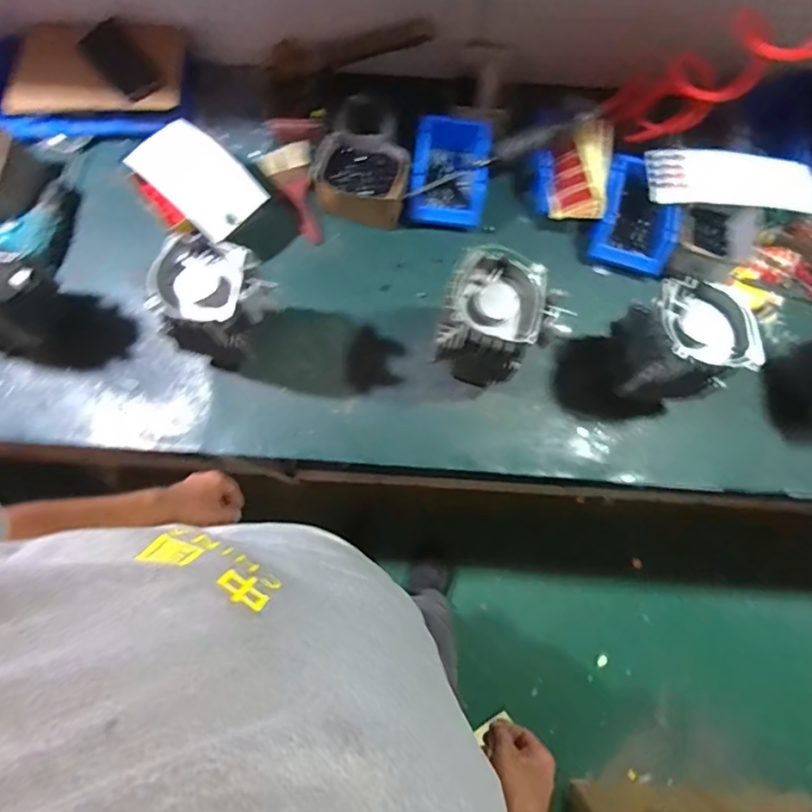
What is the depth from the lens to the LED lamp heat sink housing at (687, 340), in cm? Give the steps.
Edge pixels: (612, 338), (762, 338)
True size across the view: about 21.6 cm
Size in pixels = 762 - 612 = 150 px
Focal length: about 510 px
Depth = focal length * true size / size in pixels = 510 * 21.6 / 150 = 73.4 cm
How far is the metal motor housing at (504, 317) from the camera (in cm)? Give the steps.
Edge pixels: (488, 245), (488, 387)
True size across the view: about 20.7 cm
Size in pixels = 387 - 245 = 142 px
Depth = focal length * true size / size in pixels = 510 * 20.7 / 142 = 74.3 cm
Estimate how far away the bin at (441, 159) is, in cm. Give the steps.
Edge pixels: (457, 117), (441, 227)
True size across the view: about 19.4 cm
Size in pixels = sqrt((457 - 441)^2 + (227 - 117)^2) = 111 px
Depth = focal length * true size / size in pixels = 510 * 19.4 / 111 = 89.1 cm
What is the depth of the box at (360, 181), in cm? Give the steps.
Edge pixels: (311, 180), (408, 180)
True size across the view: about 16.7 cm
Size in pixels = 408 - 311 = 97 px
Depth = focal length * true size / size in pixels = 510 * 16.7 / 97 = 87.8 cm
